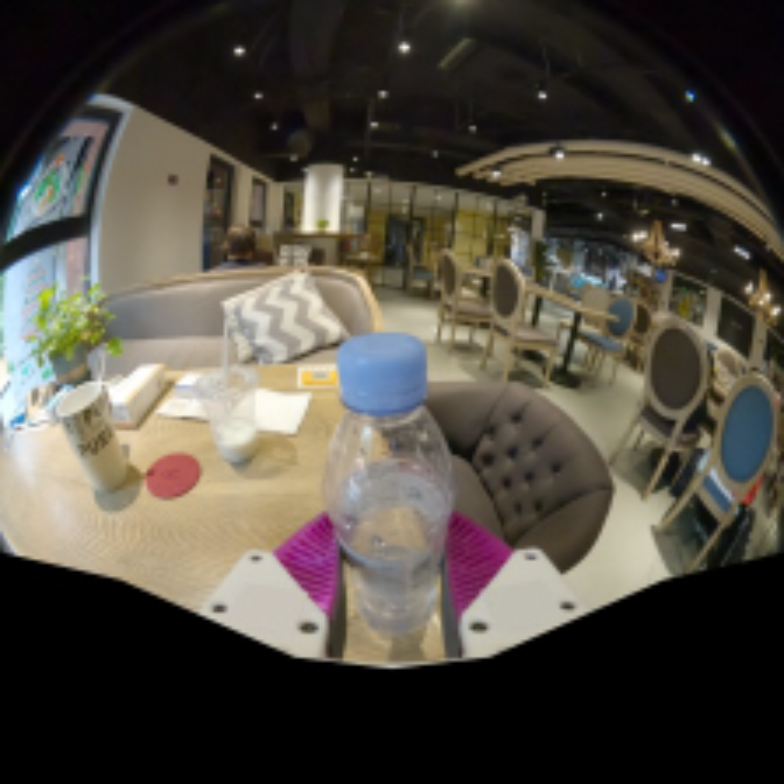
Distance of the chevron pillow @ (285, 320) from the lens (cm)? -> 120.6
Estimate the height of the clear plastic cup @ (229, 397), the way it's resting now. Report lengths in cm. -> 11.2
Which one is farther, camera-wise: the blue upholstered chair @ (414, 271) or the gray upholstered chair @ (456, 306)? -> blue upholstered chair
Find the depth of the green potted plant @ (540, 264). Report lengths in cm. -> 535.1
